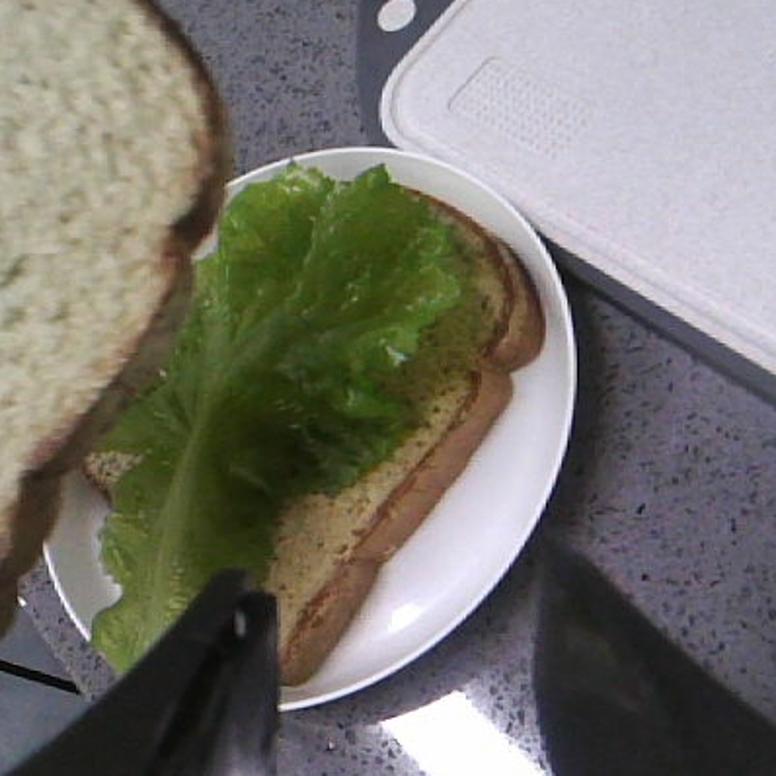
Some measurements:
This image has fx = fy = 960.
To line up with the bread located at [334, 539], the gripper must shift left.
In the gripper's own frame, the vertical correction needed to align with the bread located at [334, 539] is 6.7 cm down.
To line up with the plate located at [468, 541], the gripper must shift right.
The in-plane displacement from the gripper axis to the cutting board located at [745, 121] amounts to 10.5 cm right and 3.9 cm up.
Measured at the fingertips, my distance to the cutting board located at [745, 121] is 23.2 cm.
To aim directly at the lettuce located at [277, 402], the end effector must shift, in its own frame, down.
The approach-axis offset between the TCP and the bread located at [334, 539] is 13.6 cm.
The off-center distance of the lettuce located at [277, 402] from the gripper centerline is 3.4 cm left.
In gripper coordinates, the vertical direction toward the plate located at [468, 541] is down.
